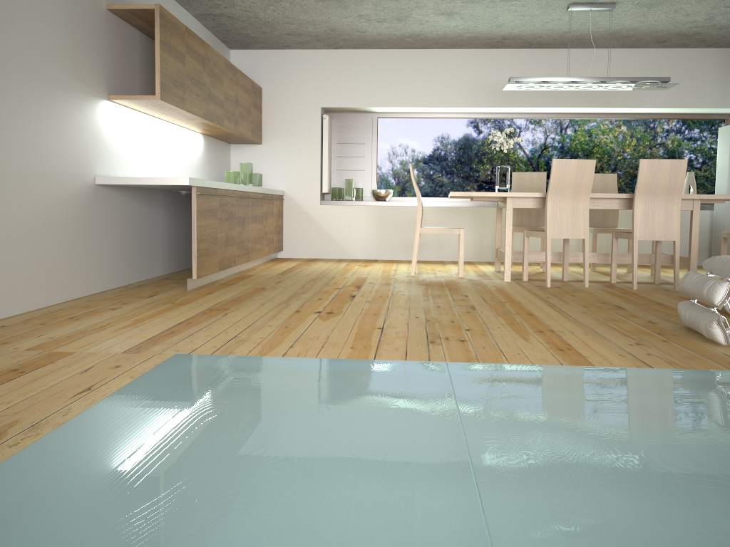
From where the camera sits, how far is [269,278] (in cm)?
541

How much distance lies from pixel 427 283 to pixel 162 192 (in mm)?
2414

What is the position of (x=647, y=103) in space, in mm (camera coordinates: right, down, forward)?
(3204, -1712, 7162)

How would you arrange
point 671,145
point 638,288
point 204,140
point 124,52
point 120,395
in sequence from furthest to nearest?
1. point 671,145
2. point 204,140
3. point 638,288
4. point 124,52
5. point 120,395

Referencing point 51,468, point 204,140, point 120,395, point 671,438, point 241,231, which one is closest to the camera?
point 51,468

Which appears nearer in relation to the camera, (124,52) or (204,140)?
(124,52)

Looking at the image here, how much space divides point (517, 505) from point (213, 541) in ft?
2.01

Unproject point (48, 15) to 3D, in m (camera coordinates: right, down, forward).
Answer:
(-1.86, -1.40, 3.71)

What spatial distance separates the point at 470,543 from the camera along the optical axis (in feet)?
3.79

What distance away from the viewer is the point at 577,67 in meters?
7.18

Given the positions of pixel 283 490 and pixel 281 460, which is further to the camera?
pixel 281 460

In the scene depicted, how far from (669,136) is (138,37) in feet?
19.8

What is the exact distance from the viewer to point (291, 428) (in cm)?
174

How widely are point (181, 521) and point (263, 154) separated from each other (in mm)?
6566

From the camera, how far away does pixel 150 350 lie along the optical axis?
8.70 ft

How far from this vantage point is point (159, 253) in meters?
5.43

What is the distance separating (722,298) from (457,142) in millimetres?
5192

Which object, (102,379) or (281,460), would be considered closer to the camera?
(281,460)

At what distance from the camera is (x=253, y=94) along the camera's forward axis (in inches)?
277

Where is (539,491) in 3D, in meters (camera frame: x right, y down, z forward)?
(0.38, 0.52, 1.38)

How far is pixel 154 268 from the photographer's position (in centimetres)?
533

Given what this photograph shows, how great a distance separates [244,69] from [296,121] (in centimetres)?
87

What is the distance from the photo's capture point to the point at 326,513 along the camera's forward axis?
1259 mm
